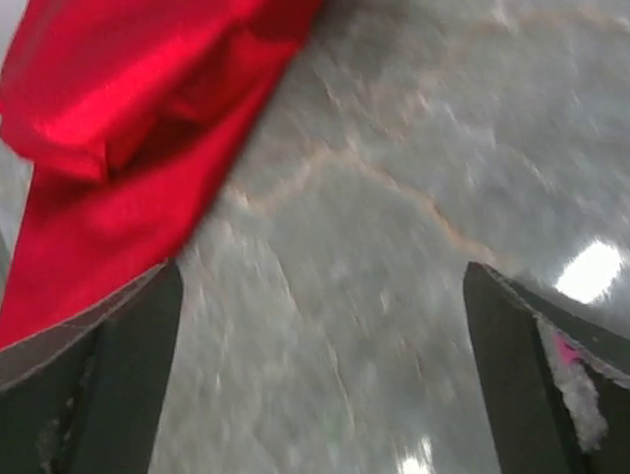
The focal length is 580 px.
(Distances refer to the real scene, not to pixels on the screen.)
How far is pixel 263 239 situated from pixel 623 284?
0.125 m

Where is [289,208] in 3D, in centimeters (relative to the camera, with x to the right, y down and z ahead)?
(-0.9, -1.1, 21.5)

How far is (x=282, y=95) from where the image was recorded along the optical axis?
22.8 cm

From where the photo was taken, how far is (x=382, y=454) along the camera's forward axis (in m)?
0.178

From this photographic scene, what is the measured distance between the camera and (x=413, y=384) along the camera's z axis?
17.5 centimetres

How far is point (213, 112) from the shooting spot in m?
0.229

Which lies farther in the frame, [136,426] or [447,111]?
[447,111]

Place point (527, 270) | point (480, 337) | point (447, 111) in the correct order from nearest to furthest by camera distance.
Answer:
1. point (480, 337)
2. point (527, 270)
3. point (447, 111)

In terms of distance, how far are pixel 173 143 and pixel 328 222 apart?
78mm

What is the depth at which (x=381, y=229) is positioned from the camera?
190mm

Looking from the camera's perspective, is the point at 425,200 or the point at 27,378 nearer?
the point at 27,378

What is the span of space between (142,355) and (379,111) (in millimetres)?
118

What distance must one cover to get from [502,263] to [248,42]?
10.8cm

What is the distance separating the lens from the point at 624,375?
0.261 feet

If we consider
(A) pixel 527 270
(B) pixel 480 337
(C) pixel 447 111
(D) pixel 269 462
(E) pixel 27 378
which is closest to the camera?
(E) pixel 27 378

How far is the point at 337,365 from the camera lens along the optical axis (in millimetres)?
193

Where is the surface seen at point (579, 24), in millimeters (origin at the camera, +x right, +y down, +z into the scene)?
(77, -61, 161)

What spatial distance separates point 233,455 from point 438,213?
0.114 meters

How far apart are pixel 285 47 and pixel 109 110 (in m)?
0.069

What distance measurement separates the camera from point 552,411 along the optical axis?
0.095 m

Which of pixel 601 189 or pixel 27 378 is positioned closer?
pixel 27 378

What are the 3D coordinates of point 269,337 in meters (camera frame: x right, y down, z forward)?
(-0.016, 0.036, 0.212)

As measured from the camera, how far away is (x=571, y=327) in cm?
10.2
